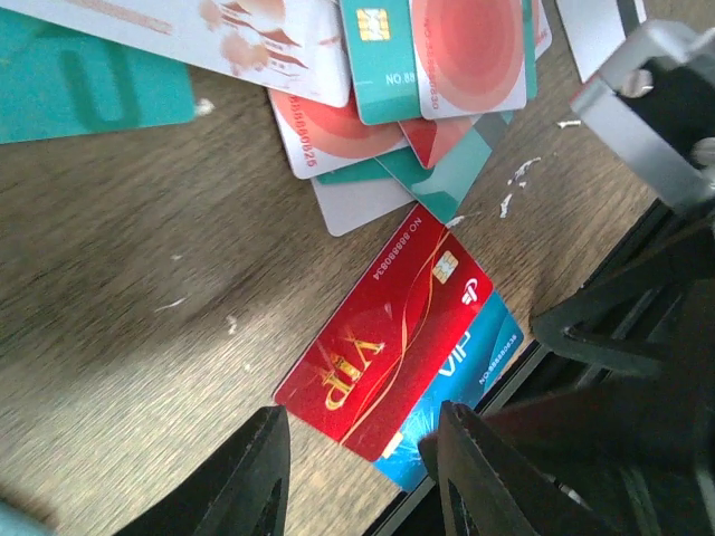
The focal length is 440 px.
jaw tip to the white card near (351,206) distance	0.072 m.
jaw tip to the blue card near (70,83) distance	0.102 m.
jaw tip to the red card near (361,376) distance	0.061 m.
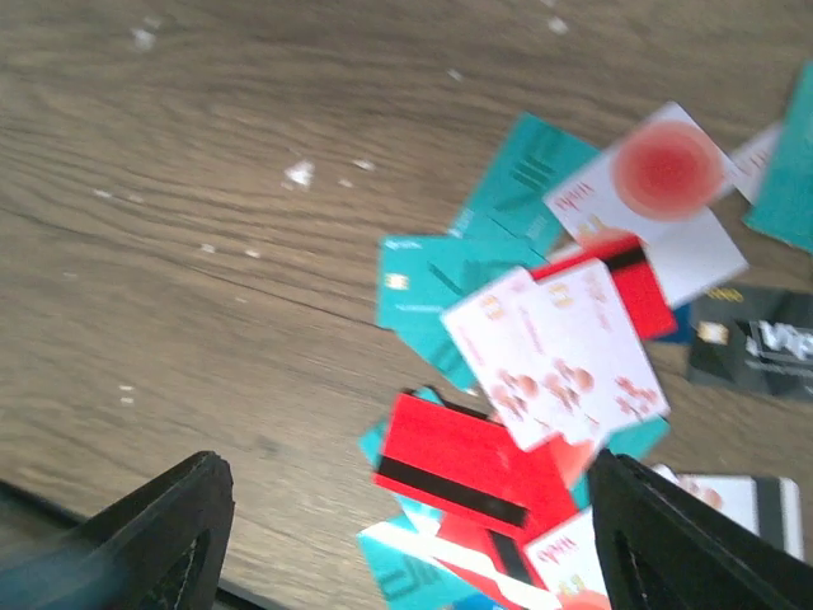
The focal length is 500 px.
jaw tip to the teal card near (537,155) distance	0.230 m.
